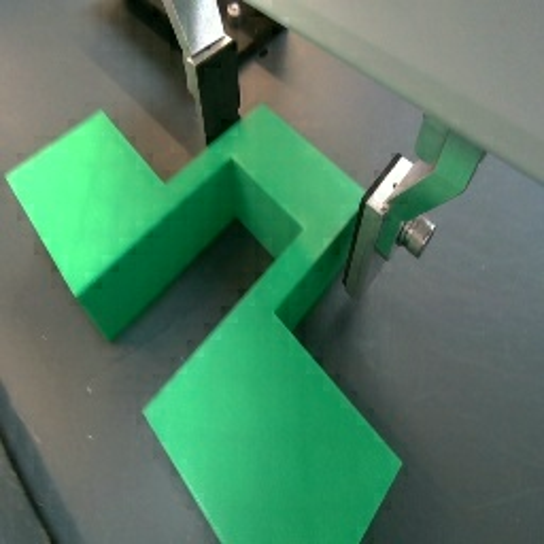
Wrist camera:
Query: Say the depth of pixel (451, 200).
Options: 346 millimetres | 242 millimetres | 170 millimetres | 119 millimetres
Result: 170 millimetres
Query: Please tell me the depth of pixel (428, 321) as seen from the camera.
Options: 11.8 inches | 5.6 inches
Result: 5.6 inches
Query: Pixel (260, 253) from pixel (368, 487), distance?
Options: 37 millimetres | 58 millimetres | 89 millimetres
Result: 89 millimetres
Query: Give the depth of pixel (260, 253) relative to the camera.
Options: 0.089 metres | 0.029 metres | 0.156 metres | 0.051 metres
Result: 0.156 metres
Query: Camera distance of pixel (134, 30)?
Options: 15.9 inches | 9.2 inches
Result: 9.2 inches
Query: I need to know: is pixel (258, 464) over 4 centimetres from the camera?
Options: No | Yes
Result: Yes
